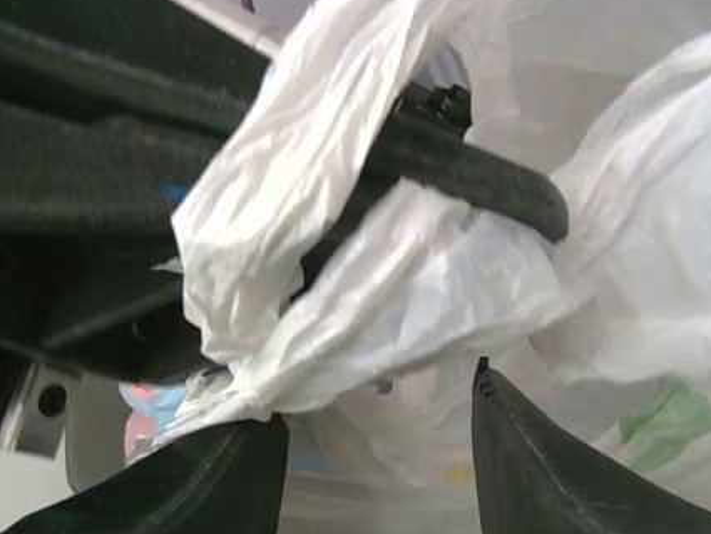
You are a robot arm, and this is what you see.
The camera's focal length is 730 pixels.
(1) For this image, determine the depth of the surface at <345, 62>. No need to be exact.
Solution: 0.09 m
(2) Checking: how far is the surface at <51, 221> from the surface at <489, 297>? No need to be exact.
Solution: 0.05 m
(3) How far away does the surface at <489, 297> sit from the point where this was shot? No need to be exact.
Solution: 0.09 m
(4) What distance is the surface at <219, 524> from the camera at? No need to be exact.
Solution: 0.09 m
(5) Work out how far the surface at <219, 524> is from the surface at <318, 302>. No need to be exact.
Solution: 0.03 m
(6) Tell me which of the surface at <323, 288> and the surface at <639, 322> is more distant from the lens.
Solution: the surface at <639, 322>
